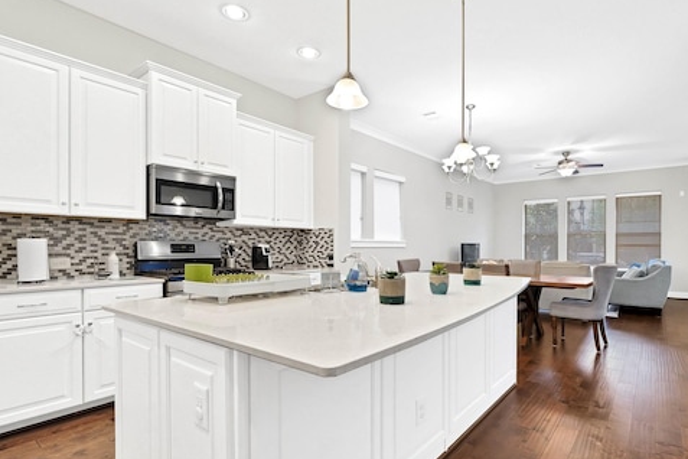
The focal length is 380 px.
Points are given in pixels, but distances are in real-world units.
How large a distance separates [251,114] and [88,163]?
5.89 feet

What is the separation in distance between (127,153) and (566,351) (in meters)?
4.43

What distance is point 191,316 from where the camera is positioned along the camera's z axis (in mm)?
1381

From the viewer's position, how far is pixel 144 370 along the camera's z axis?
1451 mm

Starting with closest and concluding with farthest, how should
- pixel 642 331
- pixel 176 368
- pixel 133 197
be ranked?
pixel 176 368
pixel 133 197
pixel 642 331

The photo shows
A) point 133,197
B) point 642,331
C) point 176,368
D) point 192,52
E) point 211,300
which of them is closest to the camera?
point 176,368

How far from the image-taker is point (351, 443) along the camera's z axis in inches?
55.3

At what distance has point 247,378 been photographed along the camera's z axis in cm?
108

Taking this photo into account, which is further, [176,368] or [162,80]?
[162,80]

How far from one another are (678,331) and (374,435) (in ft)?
17.3

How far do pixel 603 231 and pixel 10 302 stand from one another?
9934 mm

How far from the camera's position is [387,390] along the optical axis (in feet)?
5.08

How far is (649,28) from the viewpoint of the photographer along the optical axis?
117 inches

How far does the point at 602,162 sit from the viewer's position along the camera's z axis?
754 centimetres

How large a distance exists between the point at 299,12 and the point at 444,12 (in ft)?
3.60

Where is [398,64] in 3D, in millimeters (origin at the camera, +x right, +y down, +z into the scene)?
(553, -1589, 3804)

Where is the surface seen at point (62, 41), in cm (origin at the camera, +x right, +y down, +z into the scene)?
(-202, -136, 312)

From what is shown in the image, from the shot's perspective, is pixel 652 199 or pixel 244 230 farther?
pixel 652 199

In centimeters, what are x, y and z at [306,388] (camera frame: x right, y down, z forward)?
(-12, 52, 125)

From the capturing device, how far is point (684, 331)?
14.9 feet

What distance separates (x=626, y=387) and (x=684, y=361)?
1.19 m

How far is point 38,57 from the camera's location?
2.73m

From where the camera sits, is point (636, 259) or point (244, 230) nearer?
point (244, 230)
